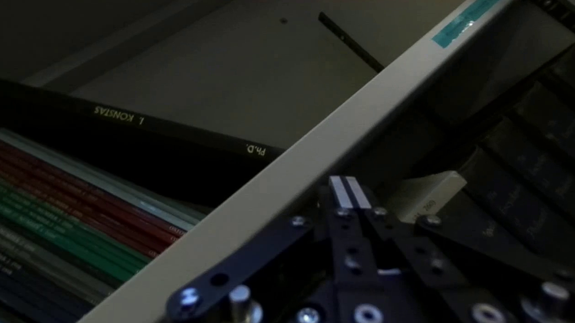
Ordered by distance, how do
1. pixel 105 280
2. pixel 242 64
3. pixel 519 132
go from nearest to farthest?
1. pixel 105 280
2. pixel 519 132
3. pixel 242 64

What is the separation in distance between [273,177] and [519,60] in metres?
0.37

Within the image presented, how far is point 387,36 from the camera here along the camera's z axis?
601 mm

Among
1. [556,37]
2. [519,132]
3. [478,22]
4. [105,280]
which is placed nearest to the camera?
[478,22]

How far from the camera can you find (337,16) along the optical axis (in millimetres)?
613

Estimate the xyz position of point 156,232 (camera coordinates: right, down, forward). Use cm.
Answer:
(-11.2, 6.1, 26.8)

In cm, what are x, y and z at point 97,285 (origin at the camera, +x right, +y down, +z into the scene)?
(-15.9, 10.4, 26.1)

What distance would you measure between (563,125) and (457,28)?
0.536ft

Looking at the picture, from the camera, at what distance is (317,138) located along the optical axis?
18.6 centimetres

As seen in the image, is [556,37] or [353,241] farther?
[556,37]

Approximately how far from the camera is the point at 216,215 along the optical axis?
0.533ft

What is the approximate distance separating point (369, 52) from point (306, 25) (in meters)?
0.13

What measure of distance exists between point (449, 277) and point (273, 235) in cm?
5.5

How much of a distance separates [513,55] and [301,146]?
346mm

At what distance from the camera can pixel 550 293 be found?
83 mm

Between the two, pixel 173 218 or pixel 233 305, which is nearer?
pixel 233 305

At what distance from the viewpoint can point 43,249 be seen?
10.41 inches

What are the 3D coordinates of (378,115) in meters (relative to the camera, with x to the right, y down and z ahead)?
(0.057, -0.029, 0.197)

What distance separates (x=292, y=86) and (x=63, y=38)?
1.179 feet

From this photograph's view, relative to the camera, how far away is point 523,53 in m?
0.37

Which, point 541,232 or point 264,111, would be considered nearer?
point 541,232

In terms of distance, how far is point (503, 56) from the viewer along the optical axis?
0.39 meters

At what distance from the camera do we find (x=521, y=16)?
1.134 feet
